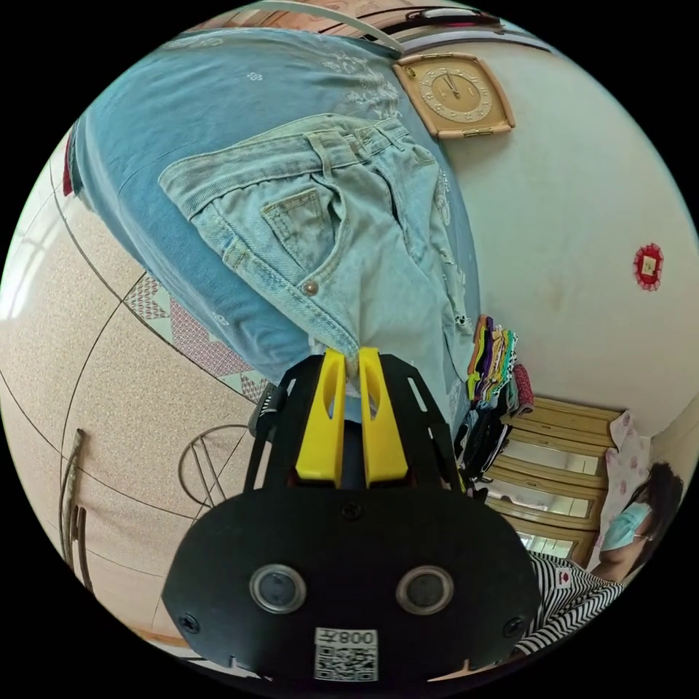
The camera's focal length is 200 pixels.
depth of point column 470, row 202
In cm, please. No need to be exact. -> The depth is 63 cm.
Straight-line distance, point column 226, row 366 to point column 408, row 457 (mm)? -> ~805 mm
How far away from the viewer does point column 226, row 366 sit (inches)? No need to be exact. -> 27 in, roughly.
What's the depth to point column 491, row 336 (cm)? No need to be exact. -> Roughly 92 cm.
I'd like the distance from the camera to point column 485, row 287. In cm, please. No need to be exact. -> It's 93 cm away.
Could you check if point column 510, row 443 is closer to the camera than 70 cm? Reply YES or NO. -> NO.
